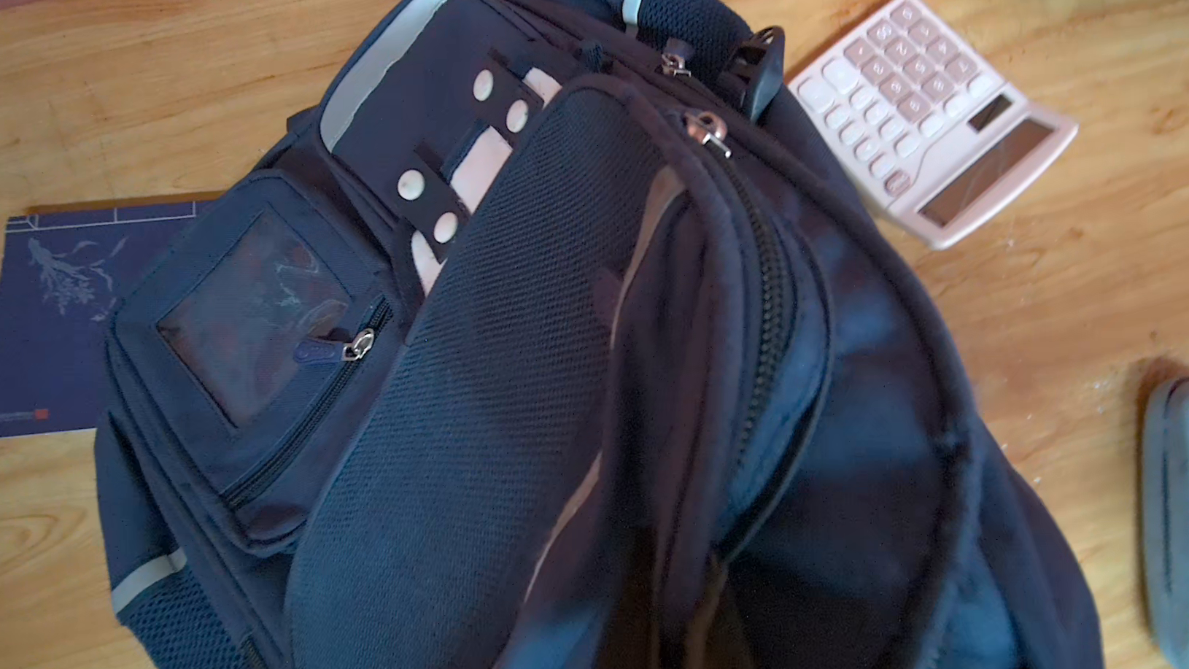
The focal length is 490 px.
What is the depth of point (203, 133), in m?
0.338
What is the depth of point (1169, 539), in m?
0.293
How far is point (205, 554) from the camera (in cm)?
23.5
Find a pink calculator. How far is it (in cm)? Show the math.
Position in the image: (942, 141)
Edge pixels: (850, 31), (1009, 202)
Size in pixels = √((1009 − 850)² + (202 − 31)²) = 233 px
Real size ≈ 14.8 cm
Distance = focal length × real size / size in pixels = 490 × 14.8 / 233 = 31.1 cm
